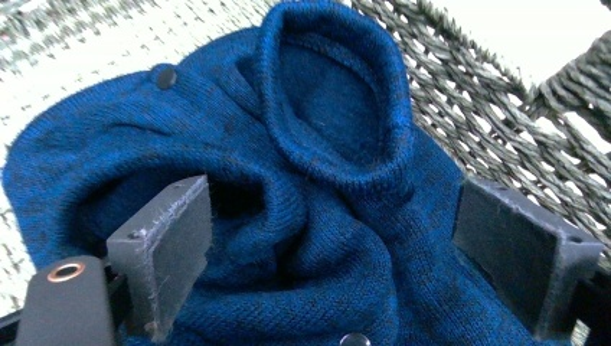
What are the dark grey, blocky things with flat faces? Gripper fingers
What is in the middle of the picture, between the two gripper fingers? A crumpled cloth
what depth is the surface at column 422, row 242 at
Tell me briefly. 11.2 cm or so.
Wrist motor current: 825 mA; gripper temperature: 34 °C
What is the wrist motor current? 825 mA
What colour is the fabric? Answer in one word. Blue
